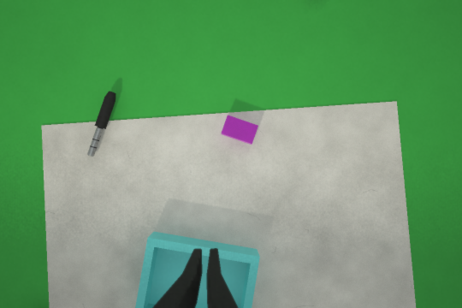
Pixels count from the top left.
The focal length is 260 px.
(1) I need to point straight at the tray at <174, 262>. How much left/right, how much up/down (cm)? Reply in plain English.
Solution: The sideways and vertical offset from the gripper's axis to the tray at <174, 262> is 3.8 centimetres to the left and 4.9 centimetres down.
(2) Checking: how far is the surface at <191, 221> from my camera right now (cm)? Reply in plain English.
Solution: The camera depth at the surface at <191, 221> is 26.3 centimetres.
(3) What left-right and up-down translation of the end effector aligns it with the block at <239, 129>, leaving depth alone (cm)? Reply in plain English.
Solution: The sideways and vertical offset from the gripper's axis to the block at <239, 129> is 2.6 centimetres to the right and 8.1 centimetres up.
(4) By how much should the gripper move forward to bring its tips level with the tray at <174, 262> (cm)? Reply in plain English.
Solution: In the pointing direction, the distance still to close between the jaws and the tray at <174, 262> is 11.8 centimetres.
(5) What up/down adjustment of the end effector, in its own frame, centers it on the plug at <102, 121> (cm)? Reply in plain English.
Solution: Relative to where the jaws point in the wrist view, the plug at <102, 121> is 9.0 centimetres up.
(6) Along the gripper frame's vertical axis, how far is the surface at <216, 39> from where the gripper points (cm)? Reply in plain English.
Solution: The end-effector-frame vertical offset from the gripper line to the surface at <216, 39> comes out to 17.5 centimetres up.
